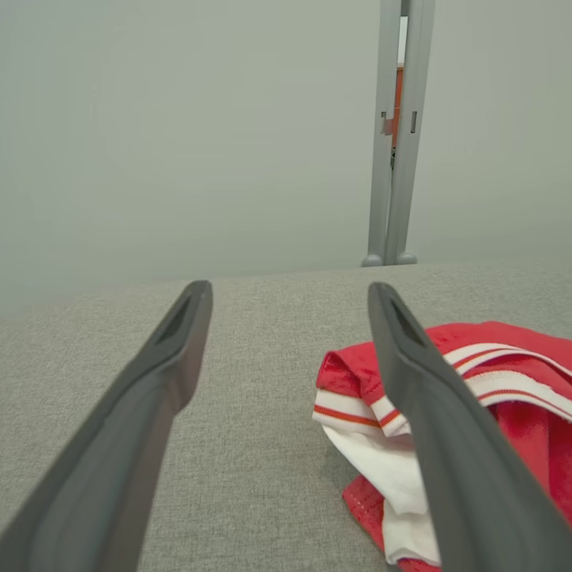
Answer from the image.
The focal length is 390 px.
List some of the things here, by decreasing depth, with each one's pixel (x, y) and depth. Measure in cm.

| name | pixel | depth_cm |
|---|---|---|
| gray metal frame | [402, 169] | 68.0 |
| gray metal frame | [392, 17] | 57.2 |

